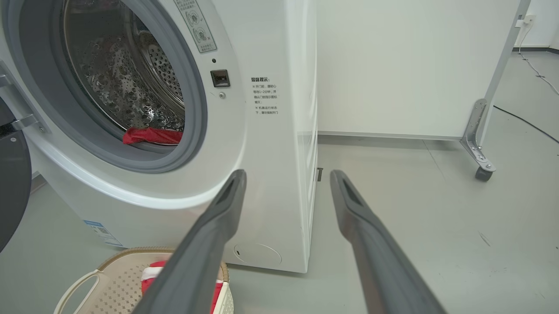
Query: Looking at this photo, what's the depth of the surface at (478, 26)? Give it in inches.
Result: 22.7 inches.
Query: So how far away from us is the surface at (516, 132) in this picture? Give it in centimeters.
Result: 88.0 centimeters.
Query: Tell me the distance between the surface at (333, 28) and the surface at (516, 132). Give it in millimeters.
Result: 930 millimeters.
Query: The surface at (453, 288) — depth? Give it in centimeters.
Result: 44.2 centimeters.
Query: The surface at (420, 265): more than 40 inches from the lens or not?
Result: No.
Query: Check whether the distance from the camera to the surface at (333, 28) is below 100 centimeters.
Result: Yes.
